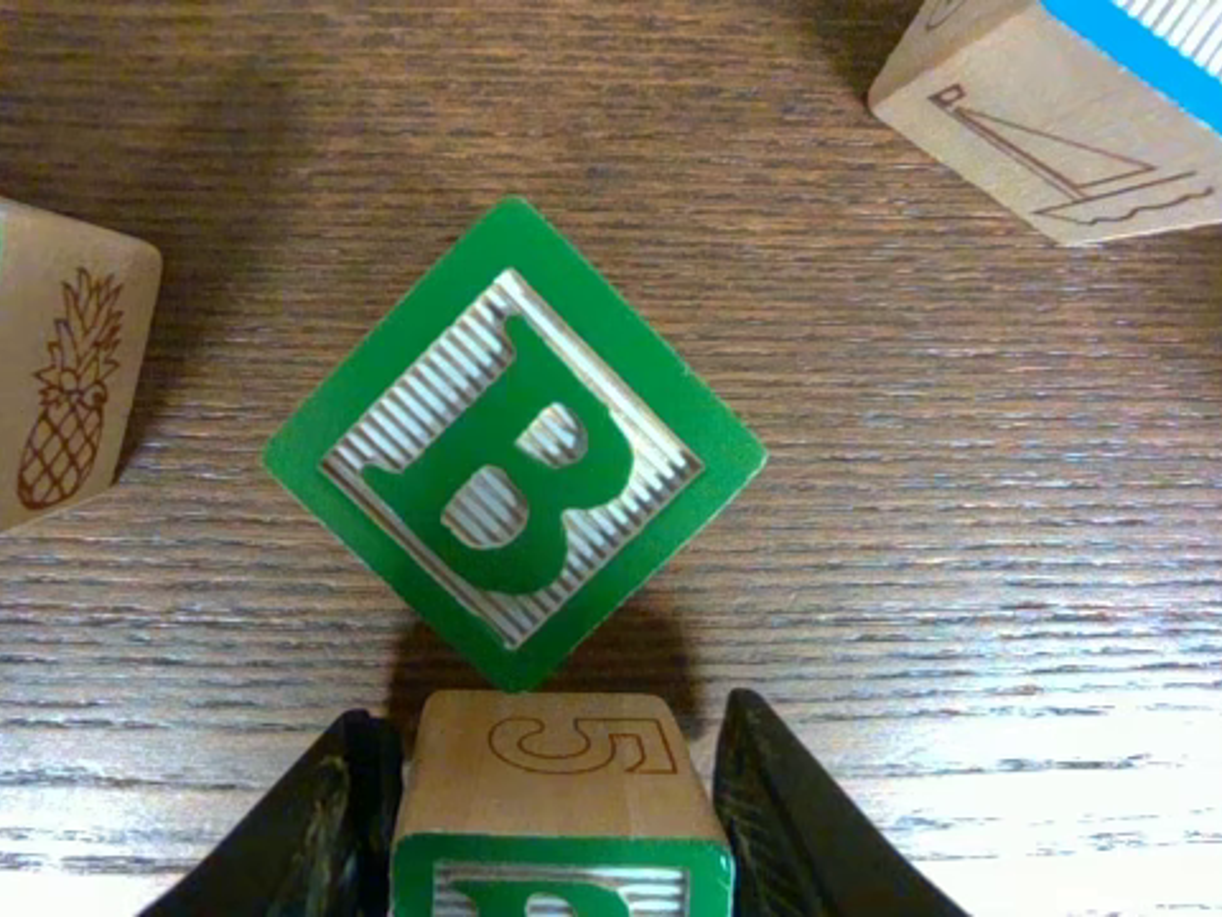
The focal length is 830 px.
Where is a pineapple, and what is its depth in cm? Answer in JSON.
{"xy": [70, 403], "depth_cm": 8.1}
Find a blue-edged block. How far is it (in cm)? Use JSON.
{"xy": [1113, 103], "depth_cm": 6.7}
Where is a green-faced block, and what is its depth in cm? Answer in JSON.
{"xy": [540, 829], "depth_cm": 7.4}
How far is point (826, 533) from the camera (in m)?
0.100
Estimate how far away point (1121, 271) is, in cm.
9.6
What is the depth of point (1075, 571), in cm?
10.1
